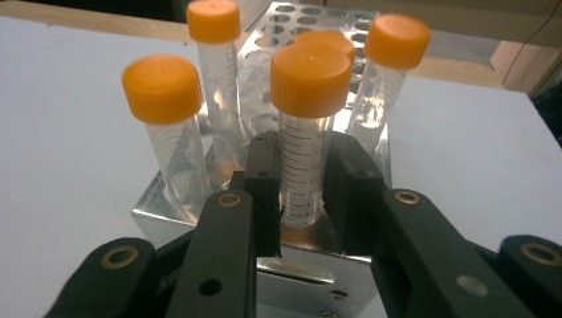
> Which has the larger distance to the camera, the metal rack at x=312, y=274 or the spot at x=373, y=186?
Probably the metal rack at x=312, y=274.
